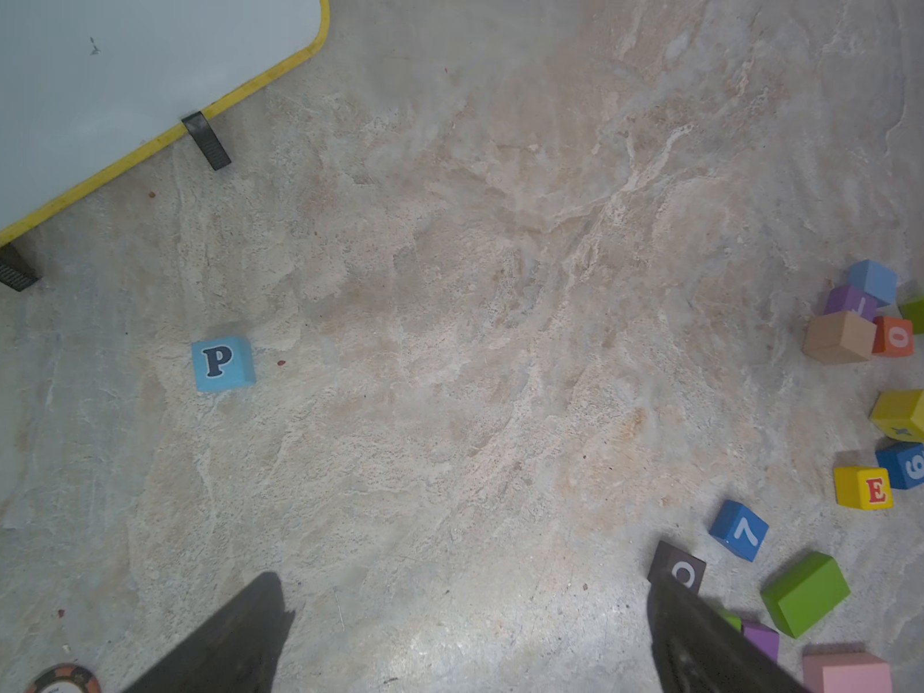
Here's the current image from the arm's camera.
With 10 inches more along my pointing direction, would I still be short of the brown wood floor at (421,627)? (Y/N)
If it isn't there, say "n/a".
n/a
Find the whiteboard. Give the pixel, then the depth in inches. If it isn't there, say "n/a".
(81,89), 8 inches
